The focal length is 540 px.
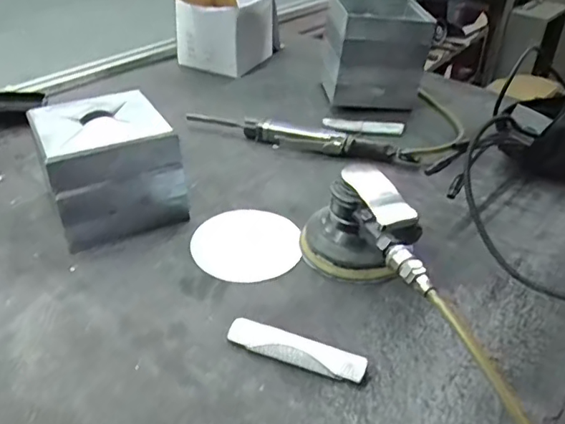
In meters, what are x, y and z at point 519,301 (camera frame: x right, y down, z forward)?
(0.224, 0.084, 0.511)

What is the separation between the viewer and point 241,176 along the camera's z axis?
691mm

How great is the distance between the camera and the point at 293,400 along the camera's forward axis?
41.6cm

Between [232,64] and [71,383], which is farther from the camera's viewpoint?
[232,64]

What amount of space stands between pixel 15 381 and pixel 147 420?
115 mm

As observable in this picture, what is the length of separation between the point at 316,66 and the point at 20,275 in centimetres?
60.7

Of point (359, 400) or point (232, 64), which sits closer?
point (359, 400)

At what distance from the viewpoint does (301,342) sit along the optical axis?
44.5 cm

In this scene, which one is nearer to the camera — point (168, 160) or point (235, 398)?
point (235, 398)

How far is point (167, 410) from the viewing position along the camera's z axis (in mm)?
408

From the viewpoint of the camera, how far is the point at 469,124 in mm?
890

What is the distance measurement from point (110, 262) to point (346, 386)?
0.873 ft

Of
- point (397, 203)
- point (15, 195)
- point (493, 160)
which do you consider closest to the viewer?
point (397, 203)

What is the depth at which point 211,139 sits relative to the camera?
760 millimetres

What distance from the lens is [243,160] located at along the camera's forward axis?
2.371ft

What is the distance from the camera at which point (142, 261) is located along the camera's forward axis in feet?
1.790

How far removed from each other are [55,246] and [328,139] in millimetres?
359

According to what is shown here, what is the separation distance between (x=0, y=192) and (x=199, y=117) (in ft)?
0.948

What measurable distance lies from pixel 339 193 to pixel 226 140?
288 millimetres

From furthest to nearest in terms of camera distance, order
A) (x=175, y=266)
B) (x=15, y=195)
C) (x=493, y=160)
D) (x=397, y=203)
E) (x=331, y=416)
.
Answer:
1. (x=493, y=160)
2. (x=15, y=195)
3. (x=175, y=266)
4. (x=397, y=203)
5. (x=331, y=416)

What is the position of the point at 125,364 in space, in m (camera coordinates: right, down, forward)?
(-0.128, 0.124, 0.440)

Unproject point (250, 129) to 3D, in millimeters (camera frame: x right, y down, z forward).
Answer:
(-45, -115, 758)

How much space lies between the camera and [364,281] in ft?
1.705
